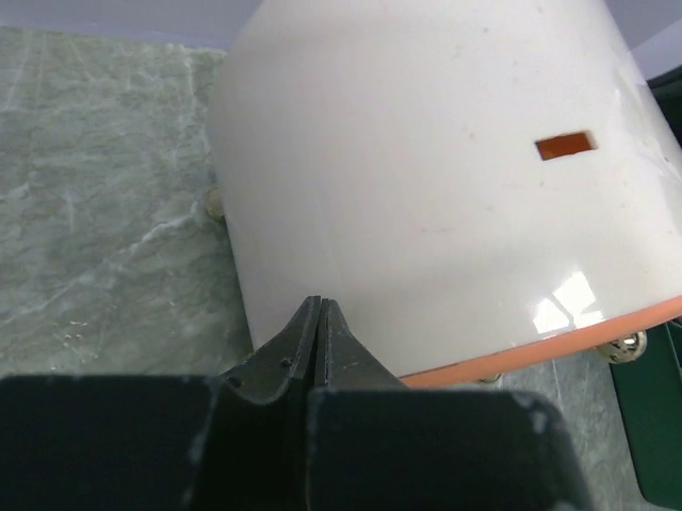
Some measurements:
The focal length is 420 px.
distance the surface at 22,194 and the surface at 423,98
About 25.2 cm
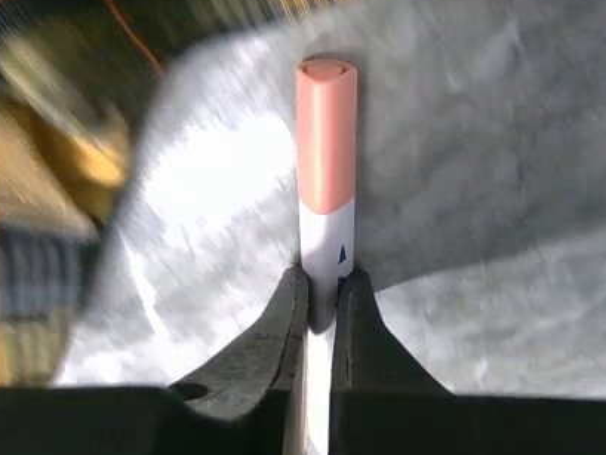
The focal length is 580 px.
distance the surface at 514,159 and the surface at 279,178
About 5.3 cm
